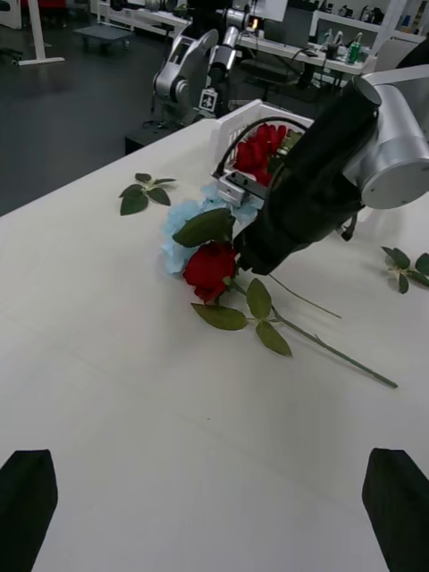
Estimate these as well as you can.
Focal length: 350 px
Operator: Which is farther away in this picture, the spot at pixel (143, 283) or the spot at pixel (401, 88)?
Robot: The spot at pixel (143, 283).
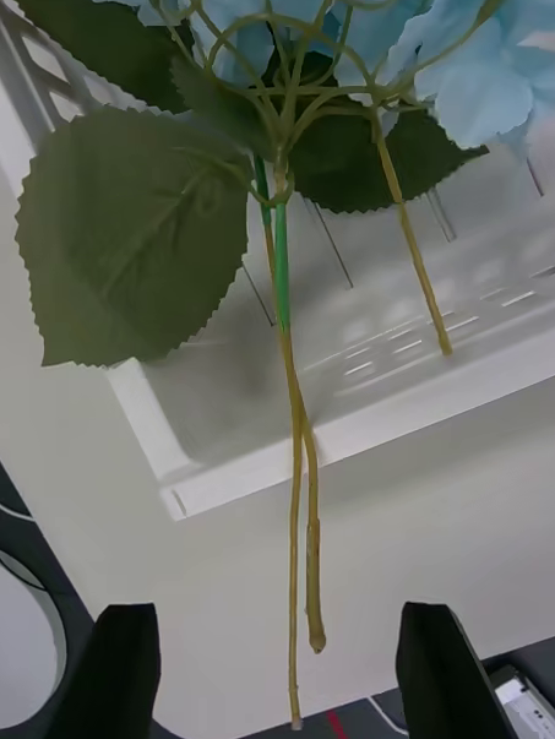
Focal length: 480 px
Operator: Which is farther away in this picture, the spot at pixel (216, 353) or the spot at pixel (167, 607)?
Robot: The spot at pixel (167, 607).
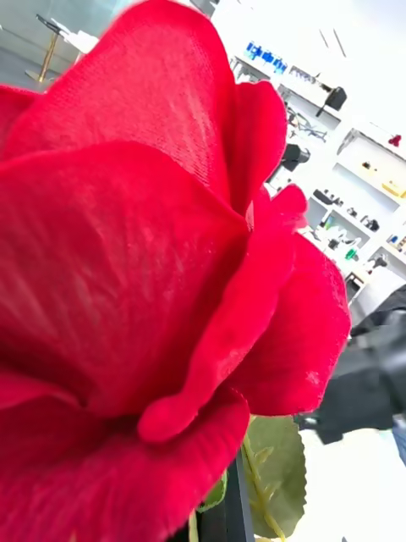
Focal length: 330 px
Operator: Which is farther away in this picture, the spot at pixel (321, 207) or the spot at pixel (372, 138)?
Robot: The spot at pixel (372, 138).
